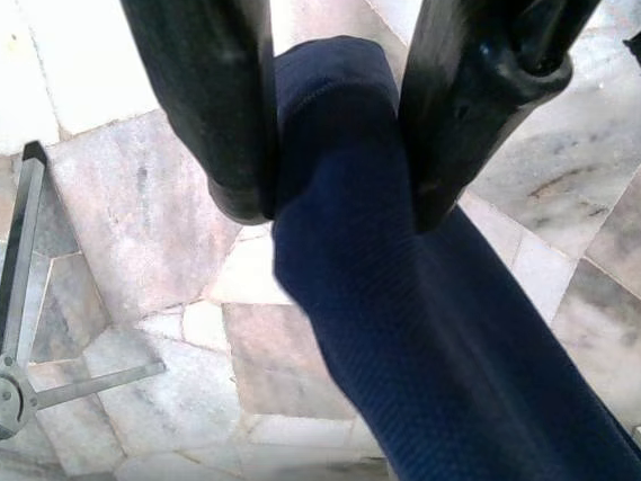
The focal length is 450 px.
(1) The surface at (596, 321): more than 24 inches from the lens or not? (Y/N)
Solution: Y.
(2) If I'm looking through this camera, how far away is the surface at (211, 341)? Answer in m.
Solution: From where the picture was taken, the surface at (211, 341) is about 0.821 metres away.
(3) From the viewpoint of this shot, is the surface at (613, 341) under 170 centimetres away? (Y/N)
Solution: Y.
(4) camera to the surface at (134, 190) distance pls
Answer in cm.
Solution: In this image, the depth of the surface at (134, 190) is roughly 71.4 centimetres.
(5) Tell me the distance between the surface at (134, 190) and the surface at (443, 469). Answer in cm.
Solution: The distance separating the surface at (134, 190) and the surface at (443, 469) is roughly 73.2 centimetres.
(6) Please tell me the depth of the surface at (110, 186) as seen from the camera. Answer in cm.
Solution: In this image, the depth of the surface at (110, 186) is roughly 71.0 centimetres.
